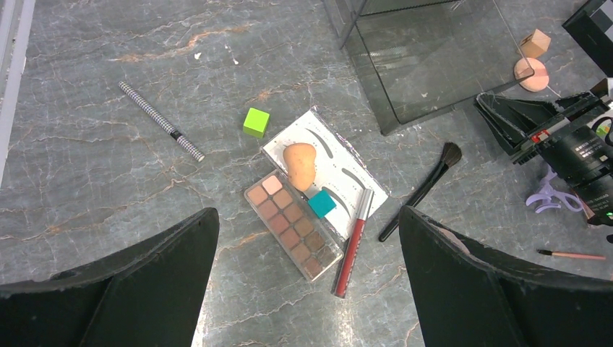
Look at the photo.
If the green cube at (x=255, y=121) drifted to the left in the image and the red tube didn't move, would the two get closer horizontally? no
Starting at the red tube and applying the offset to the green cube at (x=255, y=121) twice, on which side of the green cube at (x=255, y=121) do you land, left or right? left
